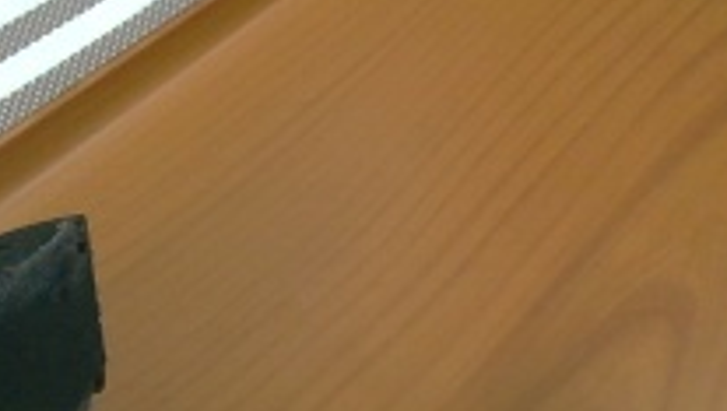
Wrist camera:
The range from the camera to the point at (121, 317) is 16.5 centimetres.
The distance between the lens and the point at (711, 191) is 19.9 centimetres.
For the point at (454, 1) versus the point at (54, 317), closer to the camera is the point at (54, 317).
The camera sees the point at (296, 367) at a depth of 16.2 centimetres.
